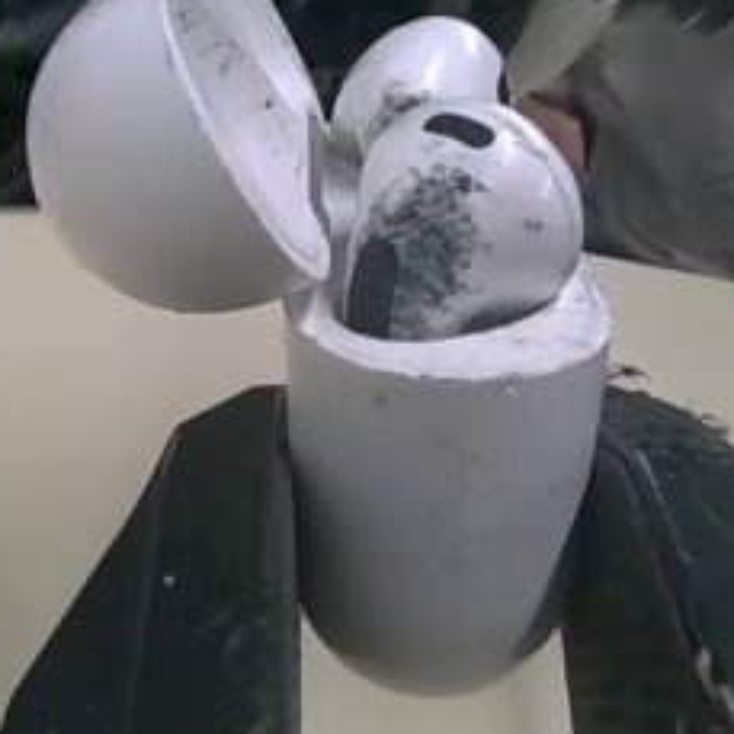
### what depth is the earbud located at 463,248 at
7.4 centimetres

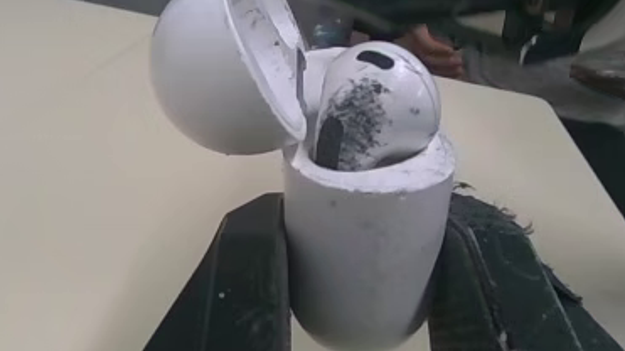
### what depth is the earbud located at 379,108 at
7.4 centimetres

